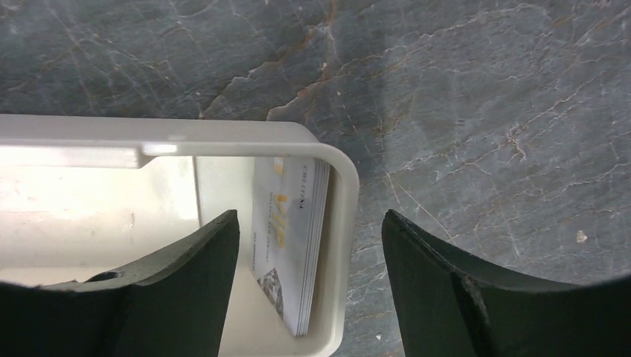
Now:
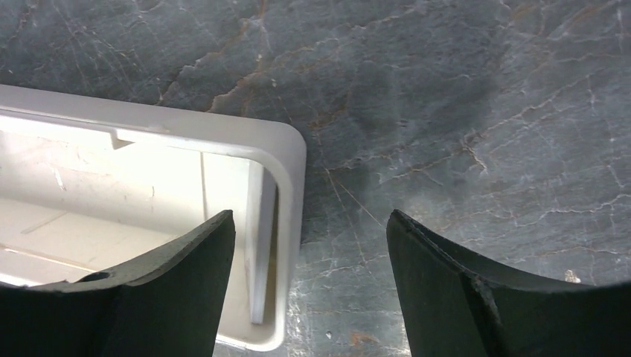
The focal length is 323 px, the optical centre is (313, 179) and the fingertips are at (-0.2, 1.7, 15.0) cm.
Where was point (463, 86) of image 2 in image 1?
[512, 86]
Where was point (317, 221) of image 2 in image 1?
[374, 225]
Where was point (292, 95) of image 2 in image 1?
[357, 103]
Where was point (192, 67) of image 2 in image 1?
[244, 78]
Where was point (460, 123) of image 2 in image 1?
[507, 118]
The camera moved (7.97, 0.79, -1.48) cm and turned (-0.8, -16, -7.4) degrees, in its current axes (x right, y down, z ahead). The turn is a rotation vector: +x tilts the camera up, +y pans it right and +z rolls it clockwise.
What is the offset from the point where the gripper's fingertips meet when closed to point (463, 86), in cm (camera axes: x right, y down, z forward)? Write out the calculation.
Same point in image 1: (512, 86)
Lens distortion: small
With the camera's turn undone = (512, 86) rotated by (0.8, 16, 7.4) degrees = (684, 96)
Parallax in x = 684 - 463 = 221 px
Pixels from centre = 684 - 313 = 371 px
Depth = (focal length * move right - pixels from centre * move ahead) / parallax = (323 * 7.97 - 371 * (-1.48)) / 221 = (2574.31 - (-549.08)) / 221 = 3123.39 / 221 = 14.1 cm
Right of the camera = (x - centre x) * depth / focal length = (463 - 313) * 14.1 / 323 = 6.5 cm
Down from the camera = (y - centre y) * depth / focal length = (86 - 179) * 14.1 / 323 = -4.1 cm
From the fingertips = (right, down, depth) - fingertips = (6.5, -4.1, 14.1) - (-0.2, 1.7, 15.0) = (6.7, -5.8, -0.9) cm
Between the fingers? no
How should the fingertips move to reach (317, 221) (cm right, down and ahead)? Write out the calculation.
Same point in image 1: (374, 225)
Lens distortion: small
With the camera's turn undone = (374, 225) rotated by (0.8, 16, 7.4) degrees = (468, 239)
Parallax in x = 468 - 317 = 151 px
Pixels from centre = 468 - 313 = 155 px
Depth = (focal length * move right - pixels from centre * move ahead) / parallax = (323 * 7.97 - 155 * (-1.48)) / 151 = (2574.31 - (-229.4)) / 151 = 2803.71 / 151 = 18.6 cm
Right of the camera = (x - centre x) * depth / focal length = (317 - 313) * 18.6 / 323 = 0.2 cm
Down from the camera = (y - centre y) * depth / focal length = (221 - 179) * 18.6 / 323 = 2.4 cm
From the fingertips = (right, down, depth) - fingertips = (0.2, 2.4, 18.6) - (-0.2, 1.7, 15.0) = (0.4, 0.7, 3.6) cm
Between the fingers? no
